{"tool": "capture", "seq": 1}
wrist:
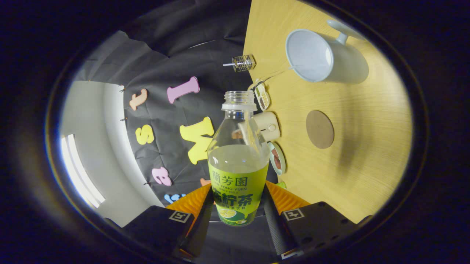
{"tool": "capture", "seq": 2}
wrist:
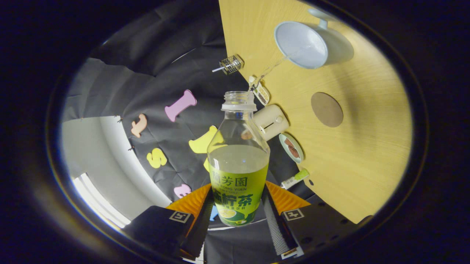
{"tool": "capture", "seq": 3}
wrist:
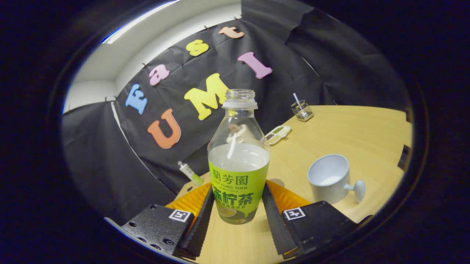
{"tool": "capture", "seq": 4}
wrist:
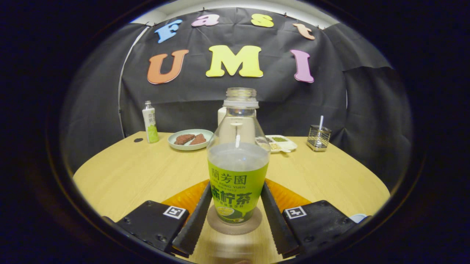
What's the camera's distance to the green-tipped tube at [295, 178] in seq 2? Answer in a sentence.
The green-tipped tube at [295, 178] in seq 2 lies at roughly 55.1 cm from the camera.
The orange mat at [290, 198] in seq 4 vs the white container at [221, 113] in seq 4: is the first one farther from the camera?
Nope
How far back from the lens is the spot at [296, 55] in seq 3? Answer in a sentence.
Relative to the camera, the spot at [296, 55] in seq 3 sits at a depth of 71.8 cm.
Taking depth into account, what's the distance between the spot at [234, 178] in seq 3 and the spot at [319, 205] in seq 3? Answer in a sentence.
distance from the spot at [234, 178] in seq 3 to the spot at [319, 205] in seq 3 is roughly 7.8 cm
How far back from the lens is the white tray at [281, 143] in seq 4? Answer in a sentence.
The distance between the lens and the white tray at [281, 143] in seq 4 is 45.7 cm.
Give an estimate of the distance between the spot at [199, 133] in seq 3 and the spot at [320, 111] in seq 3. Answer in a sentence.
As the crow flies, the spot at [199, 133] in seq 3 to the spot at [320, 111] in seq 3 is 82.2 cm.
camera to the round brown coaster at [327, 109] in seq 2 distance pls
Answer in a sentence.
The round brown coaster at [327, 109] in seq 2 has a depth from the camera of 24.7 cm.
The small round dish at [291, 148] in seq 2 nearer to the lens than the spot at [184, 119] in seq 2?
Yep
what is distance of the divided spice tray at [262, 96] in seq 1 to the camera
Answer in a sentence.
The divided spice tray at [262, 96] in seq 1 sits 59.8 cm from the camera.
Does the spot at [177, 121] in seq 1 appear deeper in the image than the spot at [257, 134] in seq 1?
Yep
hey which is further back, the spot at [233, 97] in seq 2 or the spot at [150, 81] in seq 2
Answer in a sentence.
Of the spot at [233, 97] in seq 2 and the spot at [150, 81] in seq 2, the one sitting further away is the spot at [150, 81] in seq 2.
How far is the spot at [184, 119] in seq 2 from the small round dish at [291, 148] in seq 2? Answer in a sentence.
In the real scene, the spot at [184, 119] in seq 2 and the small round dish at [291, 148] in seq 2 are separated by 77.1 cm, point to point.
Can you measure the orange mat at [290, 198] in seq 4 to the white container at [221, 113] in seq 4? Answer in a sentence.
Taking depth into account, the orange mat at [290, 198] in seq 4 and the white container at [221, 113] in seq 4 are 31.3 cm apart.
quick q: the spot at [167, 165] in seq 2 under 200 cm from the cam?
Yep
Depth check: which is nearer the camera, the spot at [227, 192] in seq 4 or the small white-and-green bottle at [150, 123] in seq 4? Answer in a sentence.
Of the spot at [227, 192] in seq 4 and the small white-and-green bottle at [150, 123] in seq 4, the shallower in depth is the spot at [227, 192] in seq 4.
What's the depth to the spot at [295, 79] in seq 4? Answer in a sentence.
The spot at [295, 79] in seq 4 has a depth from the camera of 59.3 cm.
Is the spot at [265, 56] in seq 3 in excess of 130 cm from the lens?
Nope
